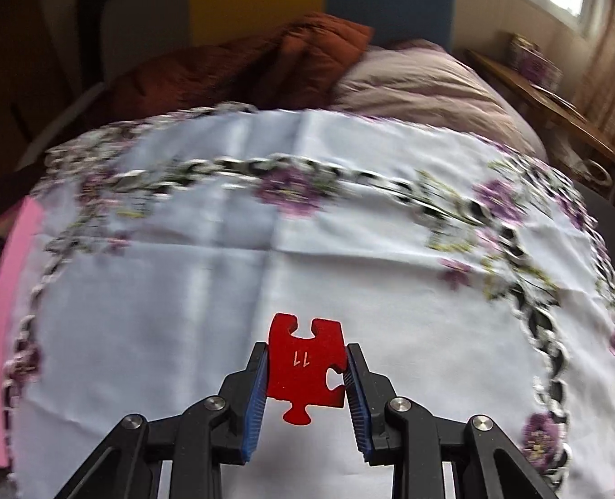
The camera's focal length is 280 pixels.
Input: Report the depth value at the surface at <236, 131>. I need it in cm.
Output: 27.3
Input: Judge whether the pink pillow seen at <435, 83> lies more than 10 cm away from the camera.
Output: Yes
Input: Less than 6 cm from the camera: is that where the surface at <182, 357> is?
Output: No
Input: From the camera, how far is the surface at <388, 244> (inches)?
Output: 7.5
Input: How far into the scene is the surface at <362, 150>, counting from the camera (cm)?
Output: 25.6
